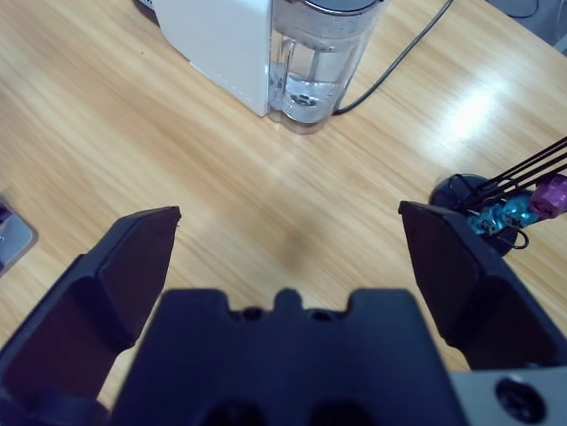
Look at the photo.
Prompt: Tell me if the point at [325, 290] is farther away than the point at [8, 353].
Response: yes

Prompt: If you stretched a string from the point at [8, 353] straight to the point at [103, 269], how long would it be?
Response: 26mm

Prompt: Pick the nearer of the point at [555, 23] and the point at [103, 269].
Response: the point at [103, 269]

